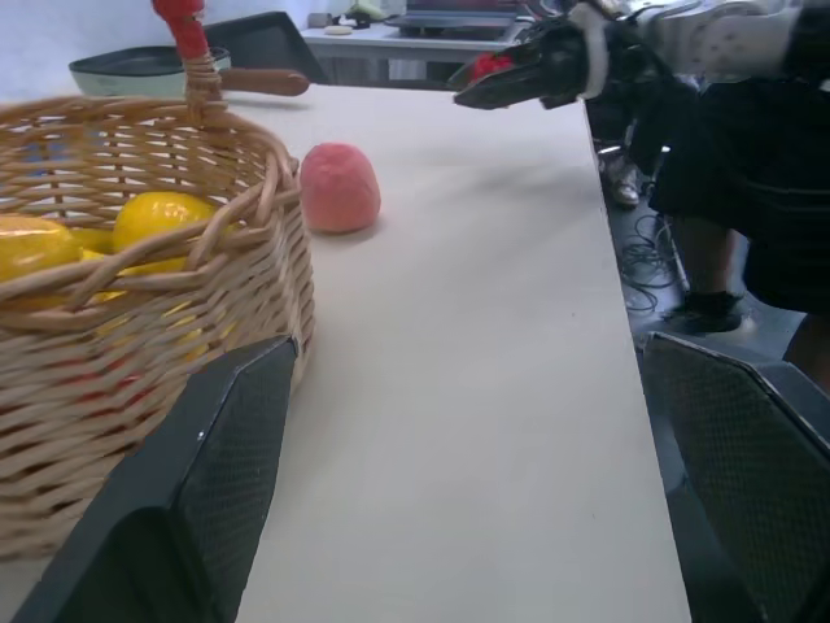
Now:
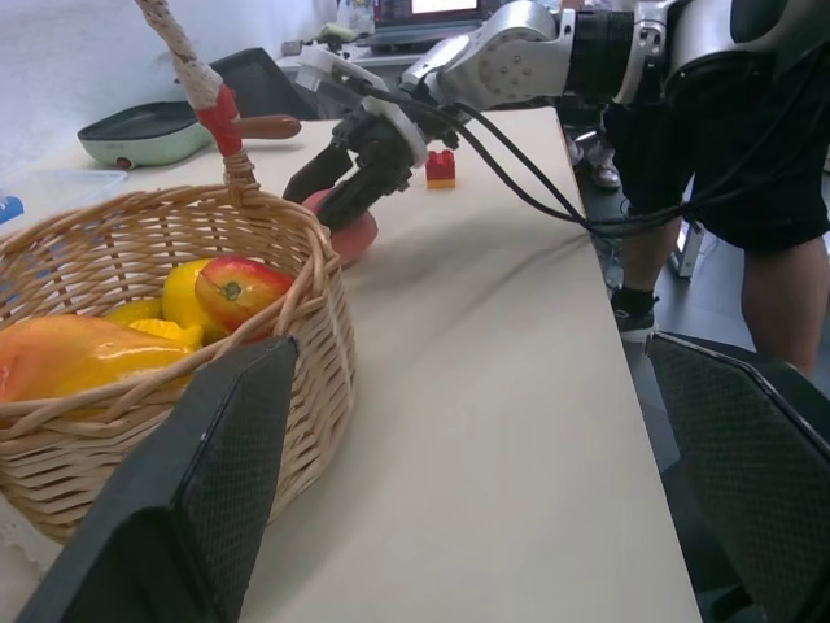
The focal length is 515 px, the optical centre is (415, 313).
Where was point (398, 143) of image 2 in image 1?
moved
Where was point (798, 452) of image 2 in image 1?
on the gripper
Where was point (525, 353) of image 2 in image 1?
[518, 344]
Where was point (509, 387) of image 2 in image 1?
[493, 379]
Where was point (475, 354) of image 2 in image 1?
[459, 338]
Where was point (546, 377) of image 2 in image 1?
[539, 373]
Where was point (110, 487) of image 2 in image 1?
on the gripper
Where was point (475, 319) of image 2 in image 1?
[465, 300]
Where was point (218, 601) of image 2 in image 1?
on the gripper
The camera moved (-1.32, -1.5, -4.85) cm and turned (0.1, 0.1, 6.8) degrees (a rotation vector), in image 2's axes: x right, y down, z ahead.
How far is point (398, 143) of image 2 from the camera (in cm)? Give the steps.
In image 1: it moved, so can't triangulate
Estimated depth ≈ 35.9 cm
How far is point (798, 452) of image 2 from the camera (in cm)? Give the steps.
In image 1: it moves with the camera, so can't triangulate
Estimated depth ≈ 6.3 cm
